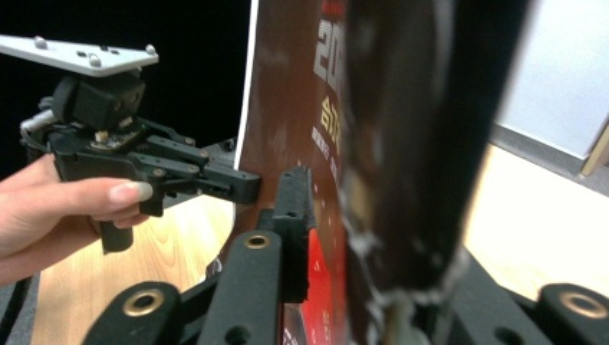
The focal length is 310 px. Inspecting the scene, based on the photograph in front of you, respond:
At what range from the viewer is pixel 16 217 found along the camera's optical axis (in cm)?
19.8

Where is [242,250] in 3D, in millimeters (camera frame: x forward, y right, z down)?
(70, -14, 17)

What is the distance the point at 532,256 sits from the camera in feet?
1.021

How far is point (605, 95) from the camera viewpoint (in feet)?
3.709

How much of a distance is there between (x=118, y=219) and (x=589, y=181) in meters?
1.662

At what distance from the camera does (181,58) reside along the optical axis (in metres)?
1.150

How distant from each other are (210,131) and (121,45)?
1.573ft

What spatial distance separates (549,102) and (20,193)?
1657mm

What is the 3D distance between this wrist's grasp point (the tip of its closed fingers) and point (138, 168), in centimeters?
14.8

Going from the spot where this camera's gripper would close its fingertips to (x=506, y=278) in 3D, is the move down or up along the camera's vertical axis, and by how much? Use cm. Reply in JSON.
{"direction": "down", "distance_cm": 9.2}

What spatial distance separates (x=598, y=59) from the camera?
3.633 ft

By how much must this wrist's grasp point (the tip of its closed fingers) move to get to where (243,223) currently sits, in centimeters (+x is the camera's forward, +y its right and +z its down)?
(12.8, -5.5, 3.1)

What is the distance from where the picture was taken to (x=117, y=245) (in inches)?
10.25

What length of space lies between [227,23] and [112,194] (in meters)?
1.147

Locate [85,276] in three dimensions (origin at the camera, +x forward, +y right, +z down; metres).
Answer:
(0.332, -0.234, 0.111)

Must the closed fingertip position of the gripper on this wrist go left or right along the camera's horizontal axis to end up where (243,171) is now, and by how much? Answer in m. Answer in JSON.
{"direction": "left", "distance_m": 0.052}

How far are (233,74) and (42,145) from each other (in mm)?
1162

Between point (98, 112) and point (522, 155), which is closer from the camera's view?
point (98, 112)

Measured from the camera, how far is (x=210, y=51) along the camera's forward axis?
119.4 cm

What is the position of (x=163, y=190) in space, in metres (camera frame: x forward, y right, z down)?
(0.209, -0.094, 0.012)

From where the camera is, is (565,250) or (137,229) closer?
(565,250)

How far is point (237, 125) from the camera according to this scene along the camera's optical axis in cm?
146.3

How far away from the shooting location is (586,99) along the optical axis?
3.867 ft

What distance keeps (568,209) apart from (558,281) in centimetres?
11.5

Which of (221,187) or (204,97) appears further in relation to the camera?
(204,97)

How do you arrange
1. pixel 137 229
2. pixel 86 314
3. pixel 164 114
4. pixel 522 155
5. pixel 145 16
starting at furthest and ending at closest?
pixel 522 155
pixel 164 114
pixel 145 16
pixel 137 229
pixel 86 314

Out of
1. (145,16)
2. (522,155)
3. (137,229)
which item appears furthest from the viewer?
(522,155)
